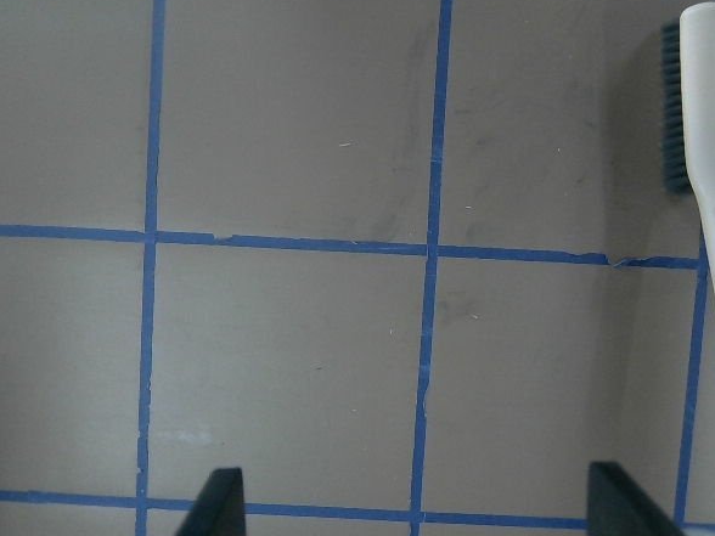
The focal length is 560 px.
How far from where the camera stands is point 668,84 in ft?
1.554

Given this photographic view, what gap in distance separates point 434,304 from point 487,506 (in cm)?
18.8

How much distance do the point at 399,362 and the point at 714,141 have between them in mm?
306

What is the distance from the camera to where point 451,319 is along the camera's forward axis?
0.491 metres

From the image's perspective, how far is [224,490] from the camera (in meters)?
0.131

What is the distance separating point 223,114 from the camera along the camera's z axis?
0.486 m

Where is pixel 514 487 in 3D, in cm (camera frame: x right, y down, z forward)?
(14.0, 19.6, 49.7)

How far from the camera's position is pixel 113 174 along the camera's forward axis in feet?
1.609

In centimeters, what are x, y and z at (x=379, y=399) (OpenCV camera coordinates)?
(2.0, 11.6, 49.5)

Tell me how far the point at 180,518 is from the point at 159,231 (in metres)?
0.256

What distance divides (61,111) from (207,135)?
0.126 meters

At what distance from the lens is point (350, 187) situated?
0.487 metres

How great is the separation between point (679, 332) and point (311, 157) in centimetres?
35.5

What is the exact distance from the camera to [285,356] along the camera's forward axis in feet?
1.626

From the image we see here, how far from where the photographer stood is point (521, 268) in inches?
19.18

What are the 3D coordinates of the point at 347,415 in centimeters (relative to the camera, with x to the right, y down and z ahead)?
(-0.9, 13.0, 49.7)

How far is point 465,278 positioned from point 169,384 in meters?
0.275

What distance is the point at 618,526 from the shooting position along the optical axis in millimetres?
125
